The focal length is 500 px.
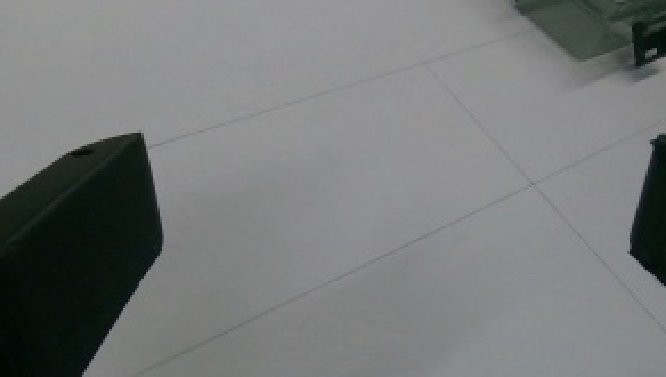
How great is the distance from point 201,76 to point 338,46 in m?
0.076

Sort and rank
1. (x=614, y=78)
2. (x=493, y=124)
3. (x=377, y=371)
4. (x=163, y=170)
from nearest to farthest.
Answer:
(x=377, y=371), (x=163, y=170), (x=493, y=124), (x=614, y=78)

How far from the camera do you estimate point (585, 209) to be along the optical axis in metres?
0.222

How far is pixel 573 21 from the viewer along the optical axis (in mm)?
281

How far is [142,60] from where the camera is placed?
253mm

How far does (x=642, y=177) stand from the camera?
0.774 feet

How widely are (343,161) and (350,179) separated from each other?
11mm

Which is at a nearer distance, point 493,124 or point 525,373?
point 525,373

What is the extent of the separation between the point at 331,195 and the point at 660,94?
20.7 cm

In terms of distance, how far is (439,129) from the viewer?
244 millimetres

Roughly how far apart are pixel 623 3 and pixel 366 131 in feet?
0.509

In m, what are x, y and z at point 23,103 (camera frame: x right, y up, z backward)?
(-0.137, 0.038, -0.229)

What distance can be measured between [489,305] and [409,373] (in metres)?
0.043

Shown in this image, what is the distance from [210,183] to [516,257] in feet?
0.434

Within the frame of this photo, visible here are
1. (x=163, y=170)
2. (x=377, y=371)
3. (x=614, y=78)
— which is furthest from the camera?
(x=614, y=78)

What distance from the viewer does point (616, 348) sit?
18.3cm

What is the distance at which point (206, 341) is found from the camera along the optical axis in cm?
17.3

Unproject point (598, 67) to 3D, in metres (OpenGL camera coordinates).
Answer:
(0.158, 0.072, -0.285)

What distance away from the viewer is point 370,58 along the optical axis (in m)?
0.271

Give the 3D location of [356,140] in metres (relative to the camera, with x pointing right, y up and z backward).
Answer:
(0.012, 0.023, -0.235)

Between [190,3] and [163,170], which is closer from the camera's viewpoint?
[163,170]

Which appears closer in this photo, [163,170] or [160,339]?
[160,339]

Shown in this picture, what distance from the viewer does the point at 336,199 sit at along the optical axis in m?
0.213
